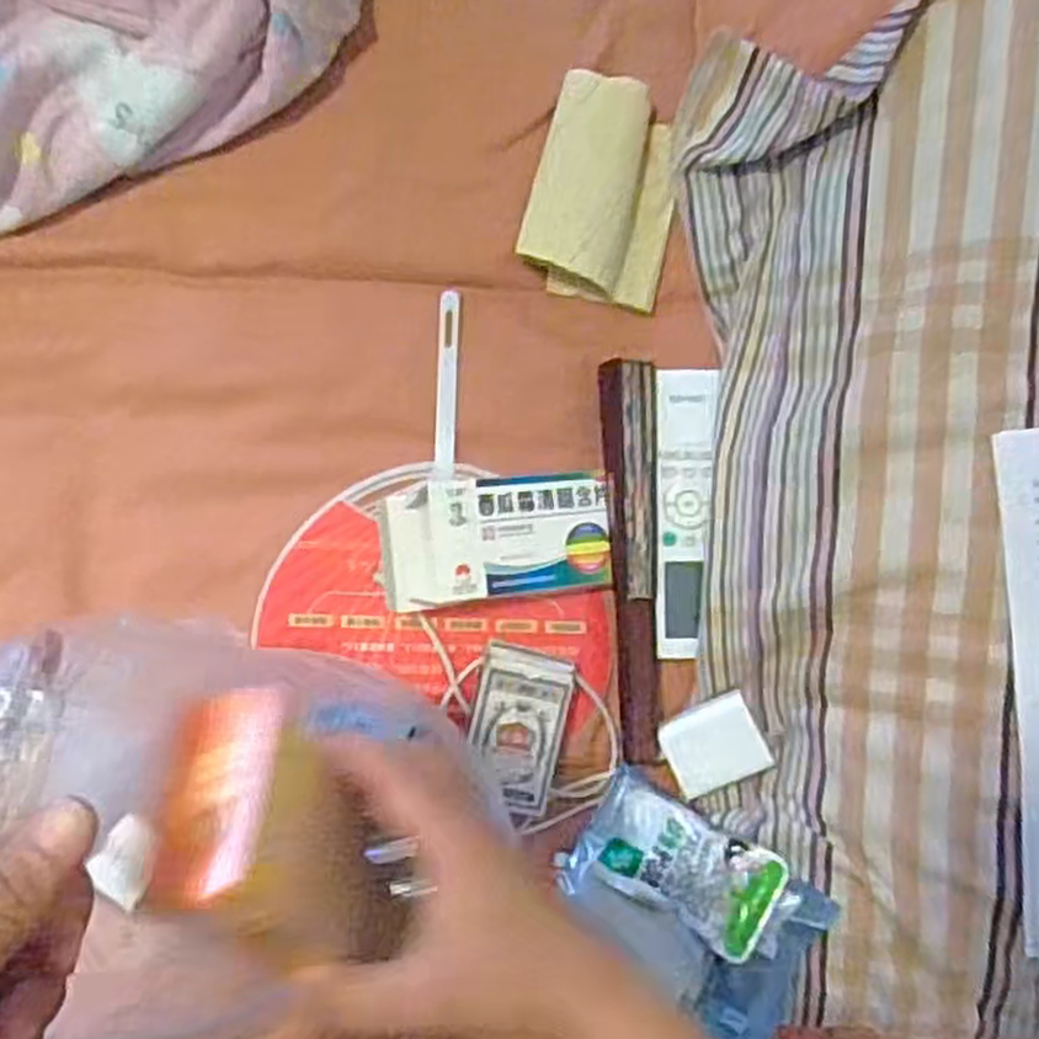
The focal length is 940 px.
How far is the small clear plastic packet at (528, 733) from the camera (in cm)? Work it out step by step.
Opposite edges: (550, 656), (512, 819)
True span ≈ 10.8 cm
Span in pixels = √((550 − 512)² + (819 − 656)²) = 167 px
Distance = focal length × true span ÷ span in pixels = 940 × 10.8 ÷ 167 = 60.8 cm
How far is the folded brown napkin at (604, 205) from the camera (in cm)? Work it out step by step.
Opposite edges: (627, 76), (580, 297)
True span ≈ 15.1 cm
Span in pixels = √((627 − 580)² + (297 − 76)²) = 226 px
Distance = focal length × true span ÷ span in pixels = 940 × 15.1 ÷ 226 = 62.8 cm
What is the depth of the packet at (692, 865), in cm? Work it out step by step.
Opposite edges: (592, 815), (771, 917)
True span ≈ 13.0 cm
Span in pixels = √((771 − 592)² + (917 − 815)²) = 206 px
Distance = focal length × true span ÷ span in pixels = 940 × 13.0 ÷ 206 = 59.3 cm
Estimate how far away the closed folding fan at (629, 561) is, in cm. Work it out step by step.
Opposite edges: (626, 361), (634, 763)
True span ≈ 26.8 cm
Span in pixels = √((634 − 626)² + (763 − 361)²) = 402 px
Distance = focal length × true span ÷ span in pixels = 940 × 26.8 ÷ 402 = 62.7 cm
